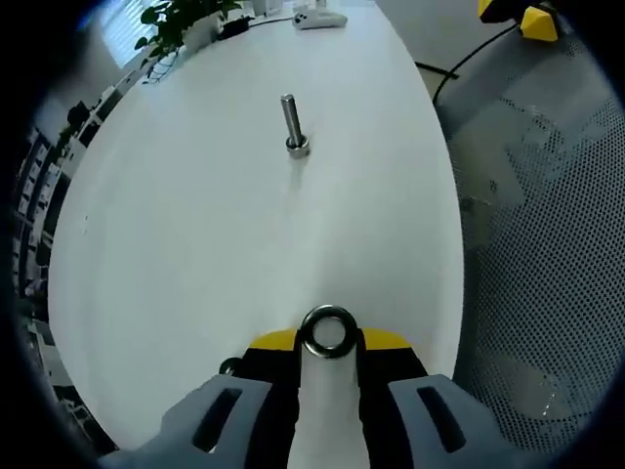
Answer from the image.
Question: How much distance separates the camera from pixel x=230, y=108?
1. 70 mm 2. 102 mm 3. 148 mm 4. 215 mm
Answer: 4

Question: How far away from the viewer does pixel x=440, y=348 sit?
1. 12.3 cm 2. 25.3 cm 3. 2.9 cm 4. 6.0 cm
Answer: 1

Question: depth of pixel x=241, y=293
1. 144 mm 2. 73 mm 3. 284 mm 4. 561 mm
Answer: 1

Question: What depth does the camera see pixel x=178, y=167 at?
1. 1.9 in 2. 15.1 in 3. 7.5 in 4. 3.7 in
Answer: 3

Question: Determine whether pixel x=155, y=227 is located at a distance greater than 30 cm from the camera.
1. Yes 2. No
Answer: 2

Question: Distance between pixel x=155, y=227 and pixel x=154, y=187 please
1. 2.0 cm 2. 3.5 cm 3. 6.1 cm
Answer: 3

